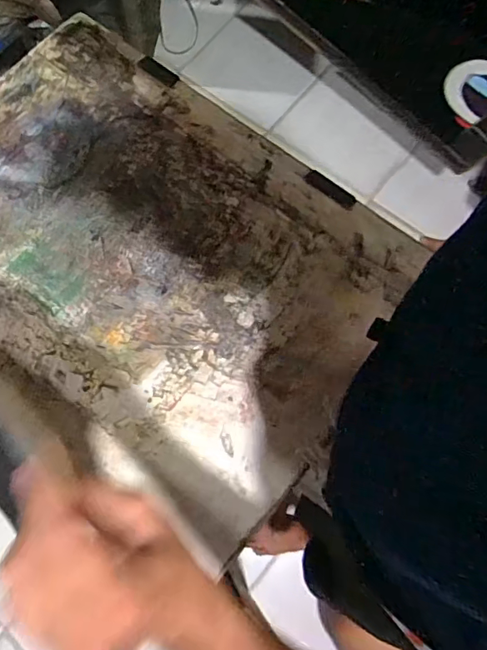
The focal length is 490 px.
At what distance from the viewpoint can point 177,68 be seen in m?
1.668

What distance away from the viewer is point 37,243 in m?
0.716

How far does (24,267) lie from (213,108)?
0.413 meters

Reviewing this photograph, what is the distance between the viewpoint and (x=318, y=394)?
0.716 meters

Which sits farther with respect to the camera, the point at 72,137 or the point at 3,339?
the point at 72,137

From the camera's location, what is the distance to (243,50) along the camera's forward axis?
1600mm

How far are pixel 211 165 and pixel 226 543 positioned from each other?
1.804 feet

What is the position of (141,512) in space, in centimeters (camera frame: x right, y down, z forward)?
(-6.1, 10.5, 28.3)

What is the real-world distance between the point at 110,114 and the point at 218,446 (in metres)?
0.564

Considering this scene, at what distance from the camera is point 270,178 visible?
0.783 meters

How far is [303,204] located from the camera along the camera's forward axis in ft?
2.556

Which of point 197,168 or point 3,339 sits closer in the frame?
point 3,339

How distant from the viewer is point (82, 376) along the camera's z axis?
2.243ft

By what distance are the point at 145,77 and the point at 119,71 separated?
50 mm

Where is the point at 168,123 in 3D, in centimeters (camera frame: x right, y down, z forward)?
(-13.1, -34.4, 78.6)

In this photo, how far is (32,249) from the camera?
0.710m

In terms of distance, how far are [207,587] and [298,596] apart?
1276 mm

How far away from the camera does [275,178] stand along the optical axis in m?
0.784

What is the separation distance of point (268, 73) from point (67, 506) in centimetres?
174.5

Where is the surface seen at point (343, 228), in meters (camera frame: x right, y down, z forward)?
(0.144, -0.153, 0.779)

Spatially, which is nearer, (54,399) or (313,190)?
(54,399)
